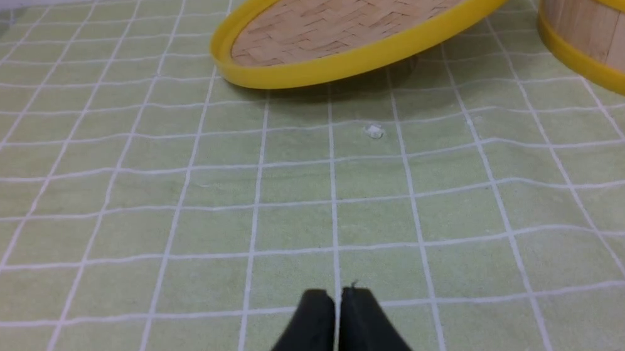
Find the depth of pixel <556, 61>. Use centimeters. I'd estimate 44.7 centimeters.
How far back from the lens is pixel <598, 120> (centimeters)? Somewhere near 38.5 centimeters.
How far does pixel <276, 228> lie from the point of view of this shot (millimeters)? It's roughly 331 millimeters from the lens.
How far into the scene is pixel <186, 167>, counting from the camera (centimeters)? Looks like 38.3 centimeters.
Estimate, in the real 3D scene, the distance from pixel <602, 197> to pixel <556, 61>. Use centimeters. Around 15.9 centimeters.
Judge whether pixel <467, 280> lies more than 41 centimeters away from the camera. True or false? False.
